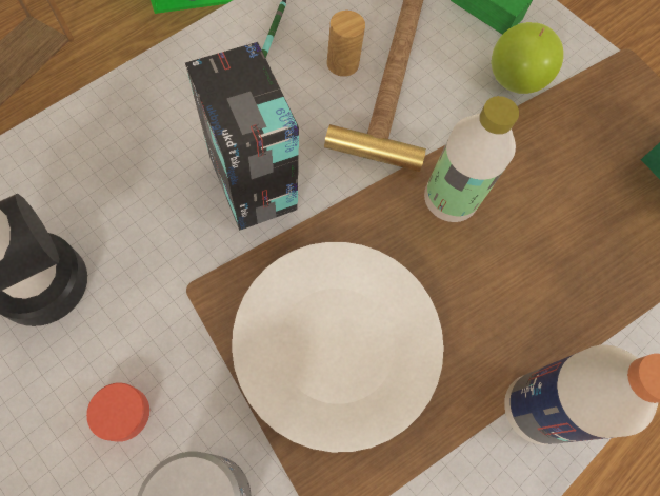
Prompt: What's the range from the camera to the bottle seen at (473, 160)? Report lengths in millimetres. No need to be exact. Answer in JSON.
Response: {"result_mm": 493}

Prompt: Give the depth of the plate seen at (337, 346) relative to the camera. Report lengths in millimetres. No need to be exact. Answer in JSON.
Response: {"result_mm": 534}

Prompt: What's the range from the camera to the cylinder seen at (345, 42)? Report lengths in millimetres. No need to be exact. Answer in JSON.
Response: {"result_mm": 613}

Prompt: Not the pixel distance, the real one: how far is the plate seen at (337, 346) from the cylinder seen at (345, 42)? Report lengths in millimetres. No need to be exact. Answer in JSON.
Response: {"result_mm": 336}

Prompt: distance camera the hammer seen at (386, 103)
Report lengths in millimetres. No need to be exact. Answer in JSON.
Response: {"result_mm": 621}

